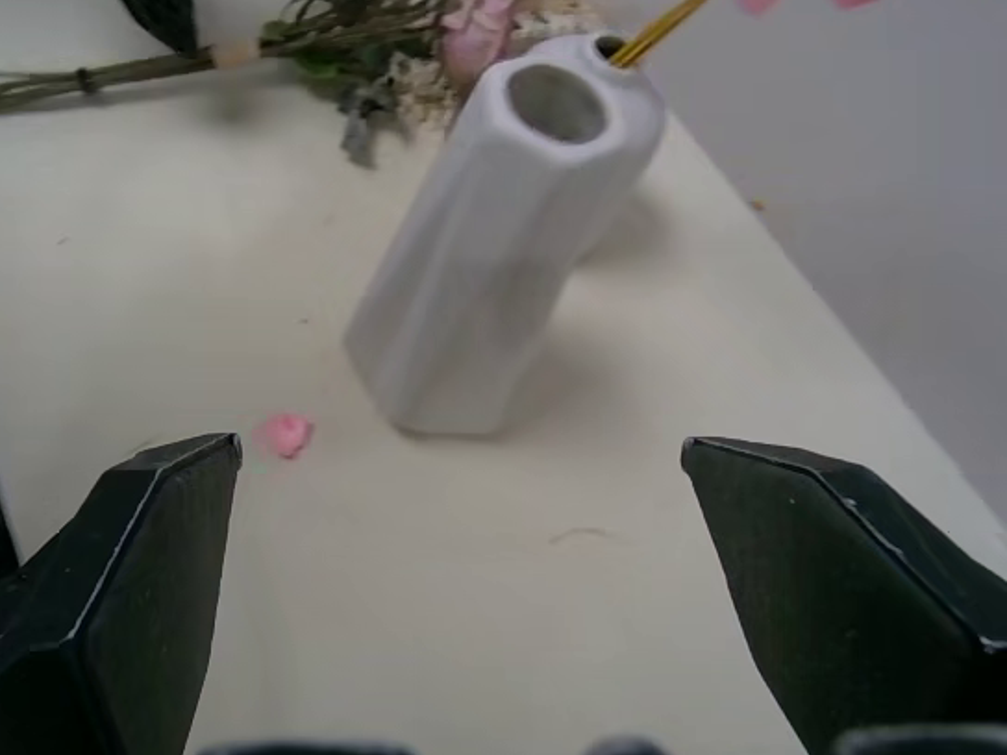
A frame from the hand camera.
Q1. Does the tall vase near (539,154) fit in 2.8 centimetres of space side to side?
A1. Nope

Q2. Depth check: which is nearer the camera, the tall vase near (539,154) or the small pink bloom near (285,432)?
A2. The tall vase

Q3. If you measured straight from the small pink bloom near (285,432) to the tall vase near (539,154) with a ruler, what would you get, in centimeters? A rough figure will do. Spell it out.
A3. Fifteen centimetres

